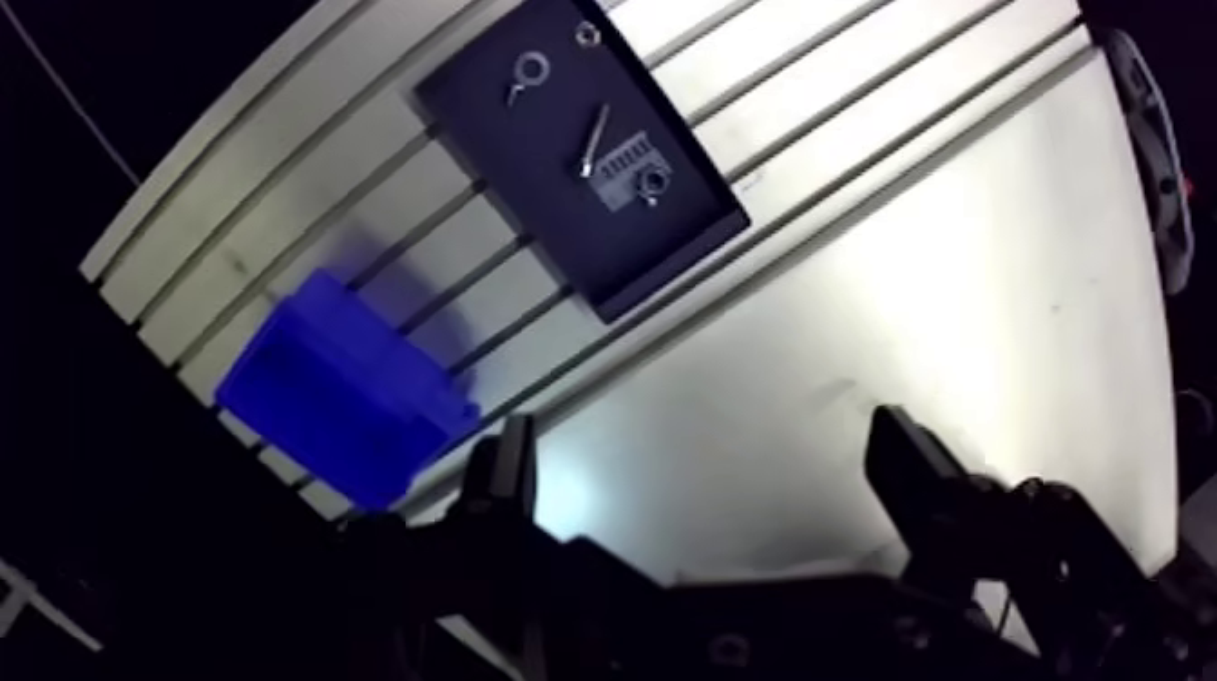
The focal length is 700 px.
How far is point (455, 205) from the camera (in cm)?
47.8
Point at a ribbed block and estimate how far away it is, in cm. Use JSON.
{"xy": [636, 178], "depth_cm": 46.5}
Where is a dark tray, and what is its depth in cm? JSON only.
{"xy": [625, 256], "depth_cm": 49.1}
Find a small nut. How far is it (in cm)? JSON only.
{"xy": [589, 35], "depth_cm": 42.0}
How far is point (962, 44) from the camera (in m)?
0.431
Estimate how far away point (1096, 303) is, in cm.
52.3
